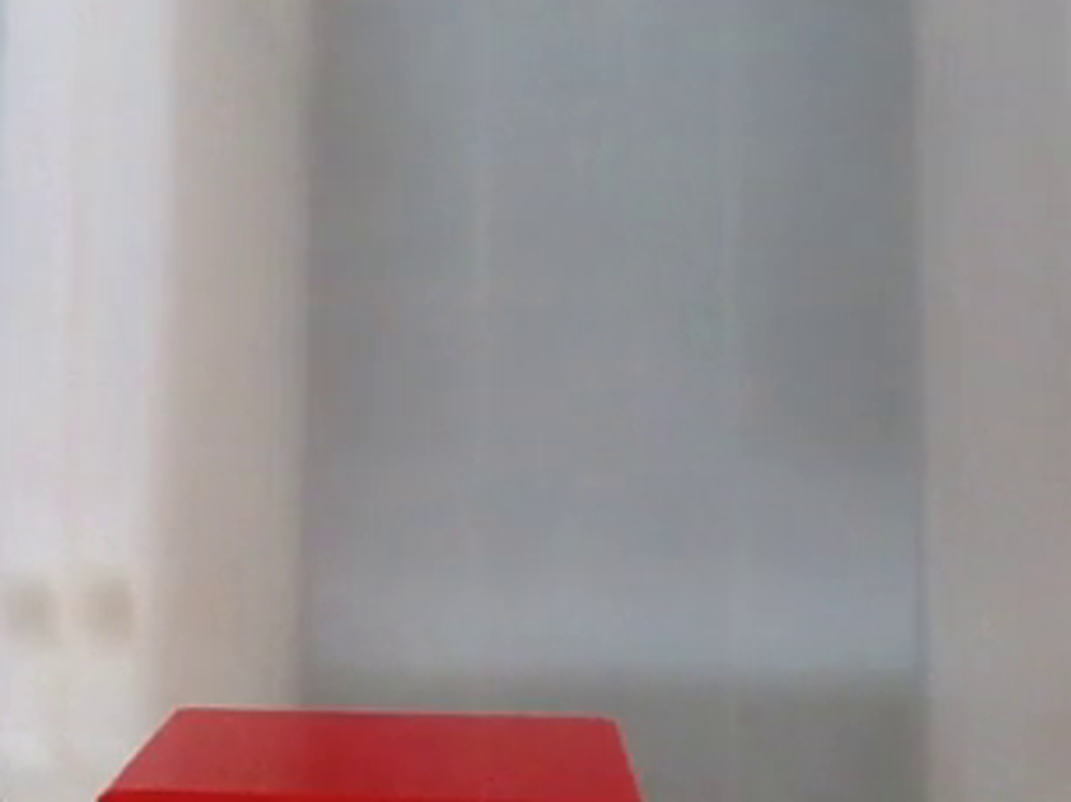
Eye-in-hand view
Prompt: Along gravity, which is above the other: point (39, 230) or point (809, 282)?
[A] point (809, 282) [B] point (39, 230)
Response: B

